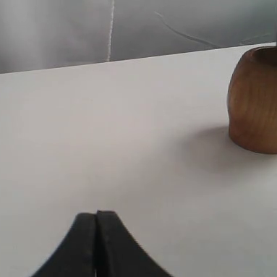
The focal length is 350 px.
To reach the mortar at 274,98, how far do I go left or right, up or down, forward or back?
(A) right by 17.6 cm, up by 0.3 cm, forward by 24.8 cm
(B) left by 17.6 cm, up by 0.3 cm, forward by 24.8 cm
A
